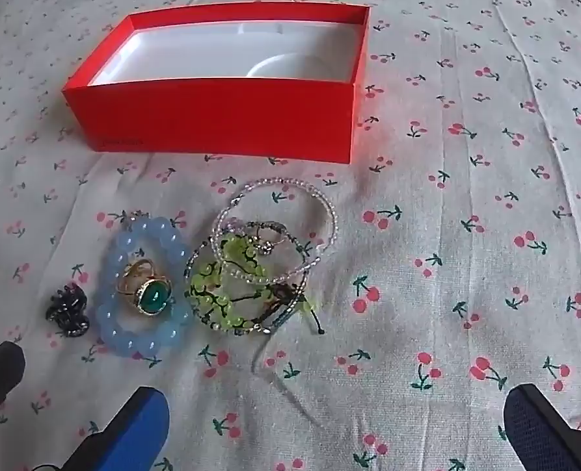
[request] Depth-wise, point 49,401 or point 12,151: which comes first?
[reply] point 49,401
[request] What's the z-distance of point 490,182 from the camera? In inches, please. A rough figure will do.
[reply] approx. 8 inches
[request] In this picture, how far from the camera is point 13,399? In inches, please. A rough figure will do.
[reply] approx. 6 inches
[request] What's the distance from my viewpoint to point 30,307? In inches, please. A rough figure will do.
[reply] approx. 8 inches
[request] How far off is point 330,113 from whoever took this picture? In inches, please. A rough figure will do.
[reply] approx. 8 inches
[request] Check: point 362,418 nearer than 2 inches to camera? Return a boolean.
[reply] false
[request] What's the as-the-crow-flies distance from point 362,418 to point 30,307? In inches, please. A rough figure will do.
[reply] approx. 7 inches
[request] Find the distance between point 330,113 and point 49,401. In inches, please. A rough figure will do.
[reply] approx. 8 inches
